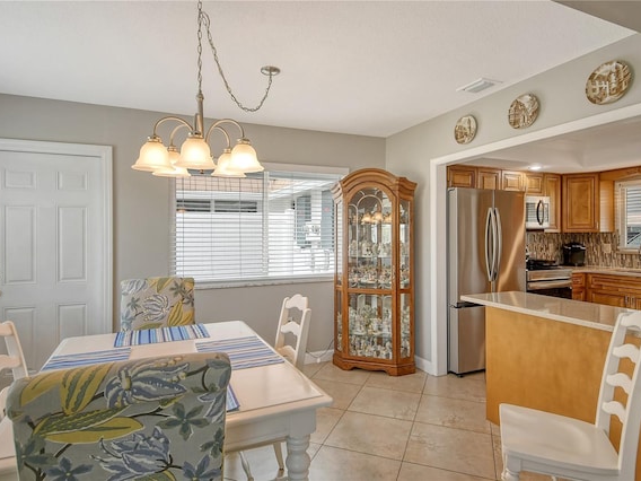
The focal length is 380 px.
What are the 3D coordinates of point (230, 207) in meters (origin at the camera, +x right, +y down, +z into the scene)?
(-0.90, -0.33, 3.80)

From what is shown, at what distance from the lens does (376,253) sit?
3992 millimetres

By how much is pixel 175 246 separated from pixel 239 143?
200cm

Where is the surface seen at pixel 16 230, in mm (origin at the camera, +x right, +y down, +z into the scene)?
(-2441, -76, 3021)

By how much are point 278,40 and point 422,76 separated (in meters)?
1.12

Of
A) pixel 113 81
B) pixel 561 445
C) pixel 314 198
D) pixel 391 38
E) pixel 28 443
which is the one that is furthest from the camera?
pixel 314 198

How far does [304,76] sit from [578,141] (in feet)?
9.64

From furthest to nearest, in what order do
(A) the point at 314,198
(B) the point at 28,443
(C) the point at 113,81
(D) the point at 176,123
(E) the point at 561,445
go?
(A) the point at 314,198 > (D) the point at 176,123 > (C) the point at 113,81 > (E) the point at 561,445 > (B) the point at 28,443

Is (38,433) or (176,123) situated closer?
(38,433)

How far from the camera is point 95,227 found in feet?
10.7

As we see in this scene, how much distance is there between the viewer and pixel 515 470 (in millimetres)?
1530

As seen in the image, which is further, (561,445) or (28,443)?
(561,445)

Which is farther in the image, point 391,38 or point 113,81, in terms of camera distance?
point 113,81

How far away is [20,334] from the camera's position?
9.97ft

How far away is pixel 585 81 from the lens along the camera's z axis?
243cm

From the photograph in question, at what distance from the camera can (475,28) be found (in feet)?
6.98

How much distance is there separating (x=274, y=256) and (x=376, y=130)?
1750mm

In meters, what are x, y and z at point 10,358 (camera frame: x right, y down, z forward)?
(-1.42, 0.54, 1.72)

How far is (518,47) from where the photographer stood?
2.34 metres

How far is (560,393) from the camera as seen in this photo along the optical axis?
7.58ft

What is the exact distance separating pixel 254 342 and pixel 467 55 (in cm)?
219

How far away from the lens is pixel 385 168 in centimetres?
451

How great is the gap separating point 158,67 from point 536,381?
3186mm
